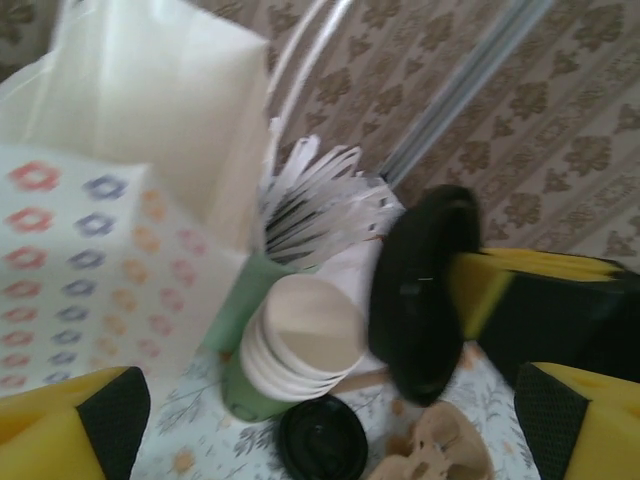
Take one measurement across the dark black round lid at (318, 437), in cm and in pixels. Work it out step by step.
Actual size: about 9.0 cm
Opposite edges: (276, 437), (365, 437)
Size in the image = 365 - 276 = 89 px
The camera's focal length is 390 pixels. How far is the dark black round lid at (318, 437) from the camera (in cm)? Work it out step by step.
Depth = focal length * actual size / size in the image = 390 * 9.0 / 89 = 39.4 cm
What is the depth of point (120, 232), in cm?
17.4
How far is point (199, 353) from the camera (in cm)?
40.1
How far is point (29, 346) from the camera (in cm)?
21.6
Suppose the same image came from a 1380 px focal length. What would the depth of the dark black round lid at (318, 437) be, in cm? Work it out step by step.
Depth = focal length * actual size / size in the image = 1380 * 9.0 / 89 = 139.6 cm
